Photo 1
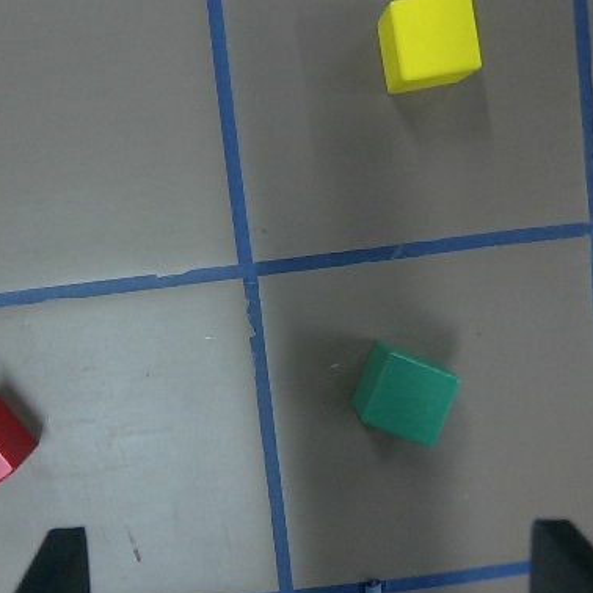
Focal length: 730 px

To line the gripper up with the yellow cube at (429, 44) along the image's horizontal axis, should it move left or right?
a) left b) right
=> b
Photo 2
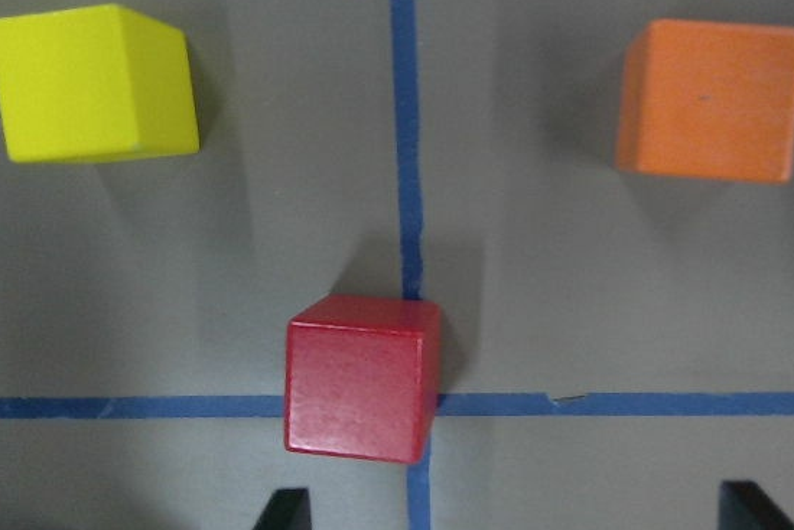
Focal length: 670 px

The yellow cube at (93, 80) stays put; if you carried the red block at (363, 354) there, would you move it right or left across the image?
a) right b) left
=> b
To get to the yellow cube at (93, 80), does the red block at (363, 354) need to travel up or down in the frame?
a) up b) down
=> a
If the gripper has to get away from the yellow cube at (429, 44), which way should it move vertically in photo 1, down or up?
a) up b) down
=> b
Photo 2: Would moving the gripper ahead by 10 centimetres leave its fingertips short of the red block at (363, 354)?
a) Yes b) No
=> b
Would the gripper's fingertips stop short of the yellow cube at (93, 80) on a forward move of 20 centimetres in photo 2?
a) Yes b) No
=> b
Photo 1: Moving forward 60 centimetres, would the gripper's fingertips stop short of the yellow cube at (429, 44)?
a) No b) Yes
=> a
